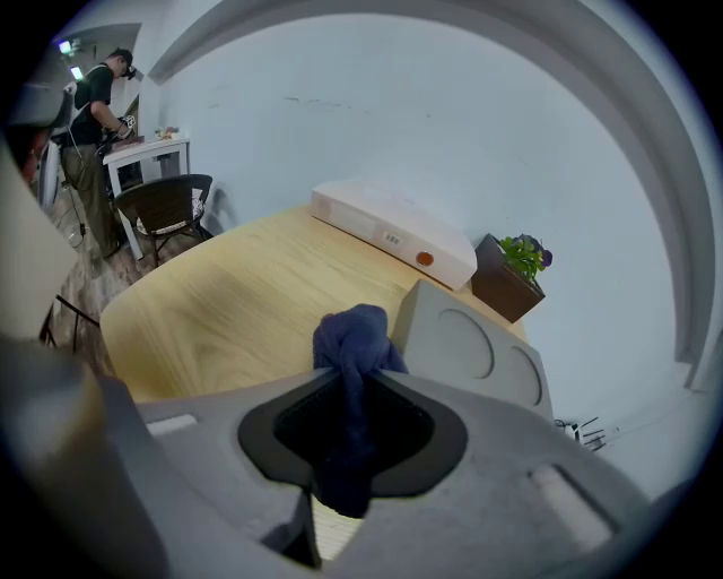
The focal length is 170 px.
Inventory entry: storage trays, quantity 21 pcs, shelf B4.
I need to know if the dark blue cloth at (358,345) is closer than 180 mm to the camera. yes
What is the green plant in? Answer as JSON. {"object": "green plant", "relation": "in", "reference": "dark brown planter"}
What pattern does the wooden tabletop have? It has a light wood grain pattern.
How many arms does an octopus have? Eight arms
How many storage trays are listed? 21 pcs
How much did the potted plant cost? The photo can't show what the plant cost, so I can't tell.
